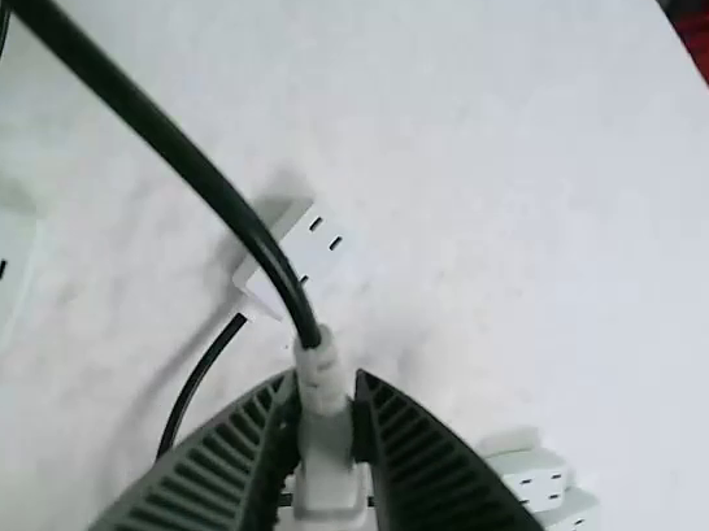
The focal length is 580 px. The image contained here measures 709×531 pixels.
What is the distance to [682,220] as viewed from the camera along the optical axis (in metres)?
0.40

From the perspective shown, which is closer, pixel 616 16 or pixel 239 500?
pixel 239 500

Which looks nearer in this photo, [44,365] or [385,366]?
[44,365]

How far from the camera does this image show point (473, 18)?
313 millimetres

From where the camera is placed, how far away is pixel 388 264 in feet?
0.97

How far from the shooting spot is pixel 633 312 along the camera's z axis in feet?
1.25

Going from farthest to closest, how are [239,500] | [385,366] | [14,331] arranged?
[385,366] > [14,331] > [239,500]

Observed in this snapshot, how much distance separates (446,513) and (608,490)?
34.7 cm

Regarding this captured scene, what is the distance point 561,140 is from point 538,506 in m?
0.21

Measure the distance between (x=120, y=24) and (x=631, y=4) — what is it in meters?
0.30

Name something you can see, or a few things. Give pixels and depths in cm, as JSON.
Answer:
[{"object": "white two-prong plug", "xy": [322, 470], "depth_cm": 11.5}, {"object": "white outlet socket", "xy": [308, 246], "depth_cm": 26.6}]

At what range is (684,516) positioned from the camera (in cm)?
41.9

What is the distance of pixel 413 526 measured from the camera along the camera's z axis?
8.6cm

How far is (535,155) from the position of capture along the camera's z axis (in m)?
0.34

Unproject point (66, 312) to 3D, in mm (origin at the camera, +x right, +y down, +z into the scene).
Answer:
(-112, 18, 227)

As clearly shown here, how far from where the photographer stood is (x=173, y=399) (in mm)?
248

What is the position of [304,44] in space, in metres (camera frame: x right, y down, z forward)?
(-0.023, -0.100, 0.269)

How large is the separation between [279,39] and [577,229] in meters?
0.21
